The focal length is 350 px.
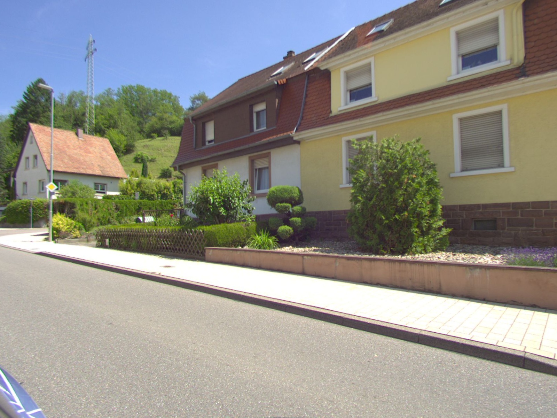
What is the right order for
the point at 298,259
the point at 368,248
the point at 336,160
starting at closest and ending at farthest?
the point at 298,259
the point at 368,248
the point at 336,160

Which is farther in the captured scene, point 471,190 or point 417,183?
point 471,190

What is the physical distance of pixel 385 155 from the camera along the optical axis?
27.9ft

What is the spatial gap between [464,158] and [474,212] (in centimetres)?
148

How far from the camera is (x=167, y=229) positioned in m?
11.9

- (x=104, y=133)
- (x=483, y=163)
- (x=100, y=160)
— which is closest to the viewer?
(x=483, y=163)

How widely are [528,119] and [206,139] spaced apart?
44.4 ft

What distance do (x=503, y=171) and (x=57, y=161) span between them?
42.0 meters

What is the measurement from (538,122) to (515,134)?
0.51 meters

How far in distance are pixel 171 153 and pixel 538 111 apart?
6958cm

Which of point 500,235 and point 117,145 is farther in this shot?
point 117,145

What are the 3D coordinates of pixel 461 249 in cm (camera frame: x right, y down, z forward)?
(448, 96, 848)

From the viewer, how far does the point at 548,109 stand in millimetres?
8134

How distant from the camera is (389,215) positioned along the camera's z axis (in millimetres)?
7973

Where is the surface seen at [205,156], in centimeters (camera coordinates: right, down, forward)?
(-346, -241, 1652)

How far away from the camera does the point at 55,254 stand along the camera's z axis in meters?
12.4

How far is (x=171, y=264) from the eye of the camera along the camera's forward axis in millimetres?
9576

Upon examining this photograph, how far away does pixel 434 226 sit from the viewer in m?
8.01

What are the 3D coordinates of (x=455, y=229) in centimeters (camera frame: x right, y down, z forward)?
(485, 54, 944)

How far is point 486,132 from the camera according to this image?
9131mm

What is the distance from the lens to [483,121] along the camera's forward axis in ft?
30.1

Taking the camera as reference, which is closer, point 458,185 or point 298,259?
point 298,259

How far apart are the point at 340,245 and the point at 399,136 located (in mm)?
3671
